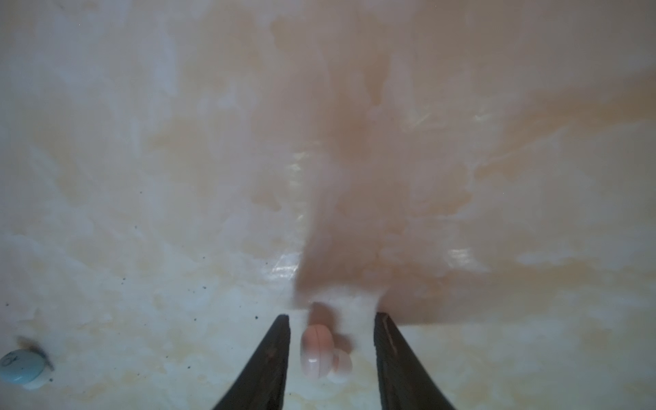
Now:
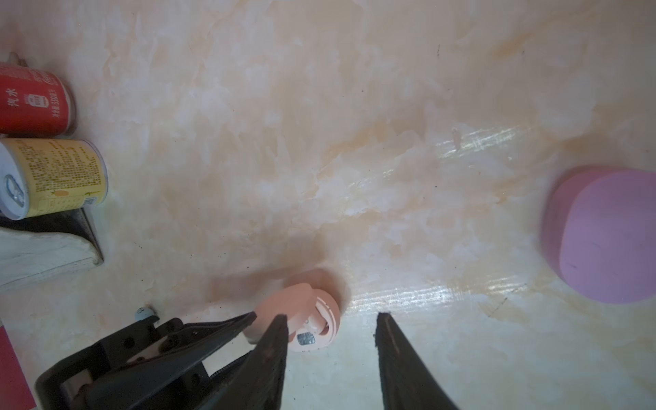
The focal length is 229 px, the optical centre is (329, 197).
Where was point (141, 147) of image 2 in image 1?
out of view
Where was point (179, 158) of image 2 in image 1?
[80, 63]
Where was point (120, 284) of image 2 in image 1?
out of view
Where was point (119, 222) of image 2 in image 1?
out of view
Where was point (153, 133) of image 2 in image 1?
out of view
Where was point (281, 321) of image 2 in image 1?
on the gripper
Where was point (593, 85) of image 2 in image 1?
out of view
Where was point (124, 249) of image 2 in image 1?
out of view
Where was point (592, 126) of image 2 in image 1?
out of view
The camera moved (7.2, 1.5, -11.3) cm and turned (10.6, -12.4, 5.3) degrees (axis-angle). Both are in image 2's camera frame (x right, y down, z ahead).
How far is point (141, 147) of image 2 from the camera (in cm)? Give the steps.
Same point in image 1: out of view, so can't triangulate
Depth ≈ 23.8 cm
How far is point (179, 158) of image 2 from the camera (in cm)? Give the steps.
Same point in image 1: (80, 63)
Lens distortion: small, but non-square pixels can throw off triangulation
Depth ≈ 22.3 cm
